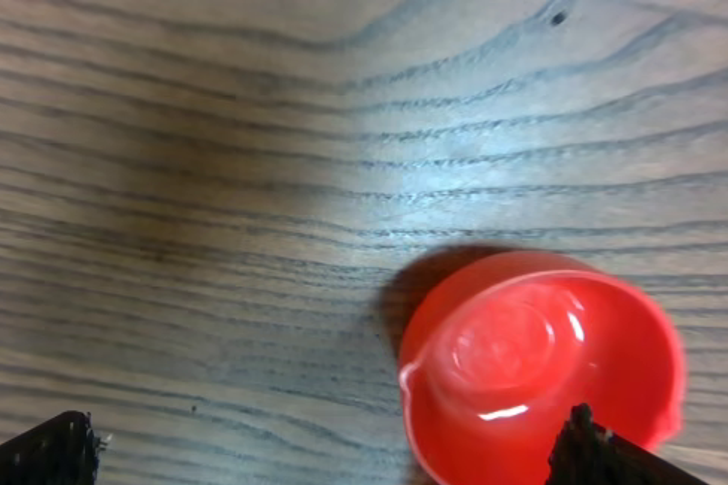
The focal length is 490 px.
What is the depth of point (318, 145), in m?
0.129
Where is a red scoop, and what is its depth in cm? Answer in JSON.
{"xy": [537, 338], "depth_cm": 13.5}
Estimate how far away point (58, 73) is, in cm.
12.4
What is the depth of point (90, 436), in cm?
9.6
